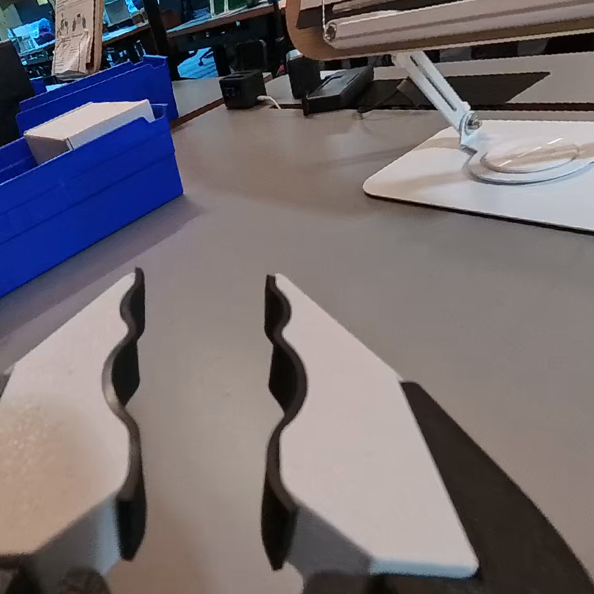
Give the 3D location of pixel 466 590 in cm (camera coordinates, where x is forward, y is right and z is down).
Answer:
(6.3, 2.0, 3.6)

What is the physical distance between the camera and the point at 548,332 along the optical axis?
28.7 centimetres

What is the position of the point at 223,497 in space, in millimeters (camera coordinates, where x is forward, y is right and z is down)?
(229, -38, 98)

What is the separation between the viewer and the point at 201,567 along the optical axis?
7.91 inches

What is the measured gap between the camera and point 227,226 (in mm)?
482

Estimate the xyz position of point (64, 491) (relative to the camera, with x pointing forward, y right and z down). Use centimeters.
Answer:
(6.4, -3.4, 2.9)

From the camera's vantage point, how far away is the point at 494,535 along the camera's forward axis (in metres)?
0.070

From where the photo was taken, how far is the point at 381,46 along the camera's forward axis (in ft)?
1.223

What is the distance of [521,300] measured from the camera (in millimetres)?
313

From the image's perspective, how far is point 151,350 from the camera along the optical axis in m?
0.335

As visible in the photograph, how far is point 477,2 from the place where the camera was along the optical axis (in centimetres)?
30.8

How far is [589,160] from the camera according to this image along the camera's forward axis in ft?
1.373
